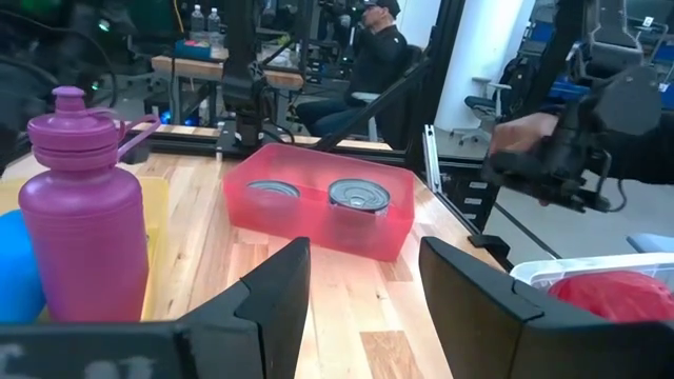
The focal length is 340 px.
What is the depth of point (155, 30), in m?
3.472
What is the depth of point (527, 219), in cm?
262.8
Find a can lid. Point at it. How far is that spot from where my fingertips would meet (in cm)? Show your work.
Where the fingertips would meet: pixel (370, 252), depth ≈ 11.0 cm
Can lid: pixel (356, 194), depth ≈ 46.1 cm
Forward = object depth − fingertip depth = 46.1 − 11.0 = 35.1 cm
Right of the fingertips ≈ 1.3 cm
Down from the fingertips ≈ -1.7 cm
Straight-line distance = √(forward² + right² + down²) = √(35.1² + 1.3² + (-1.7)²) = 35.2 cm
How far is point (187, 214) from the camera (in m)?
0.481
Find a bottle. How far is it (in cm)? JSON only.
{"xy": [80, 199], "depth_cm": 21.3}
